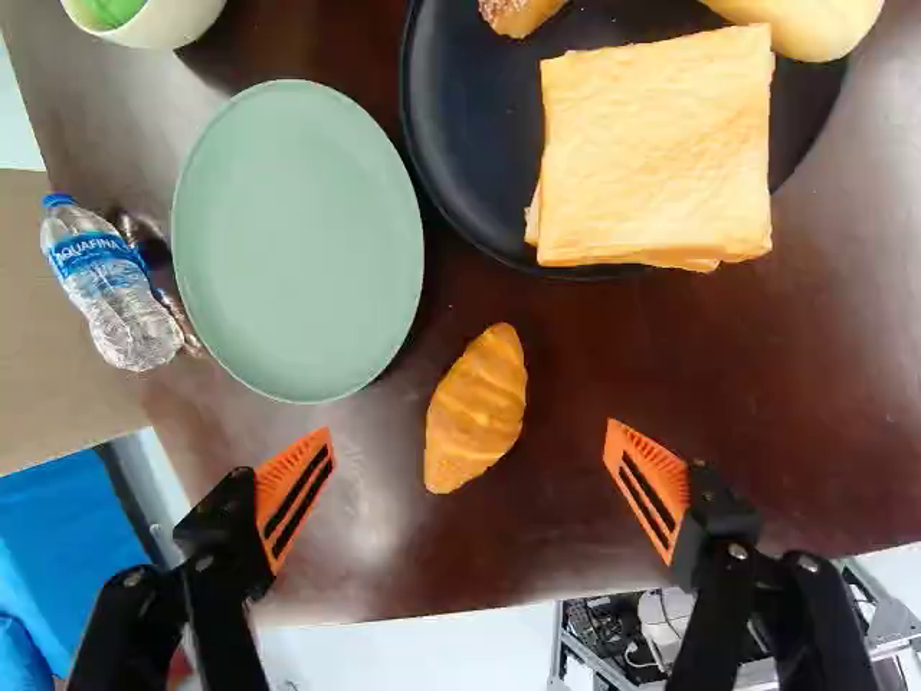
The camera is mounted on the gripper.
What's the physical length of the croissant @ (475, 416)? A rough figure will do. roughly 10 centimeters
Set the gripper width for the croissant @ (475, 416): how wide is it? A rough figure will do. roughly 7 centimeters
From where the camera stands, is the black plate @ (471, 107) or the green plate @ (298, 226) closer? the black plate
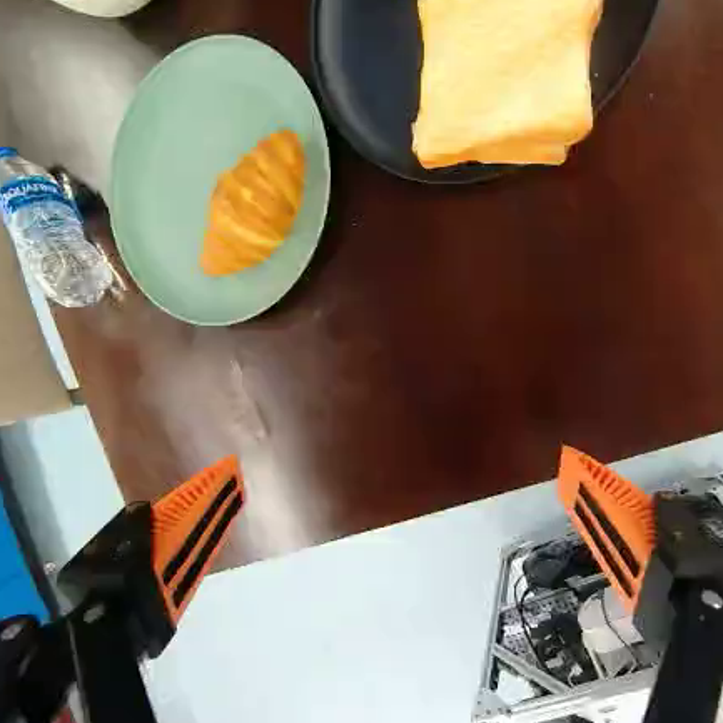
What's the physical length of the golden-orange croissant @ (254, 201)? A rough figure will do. roughly 11 centimeters
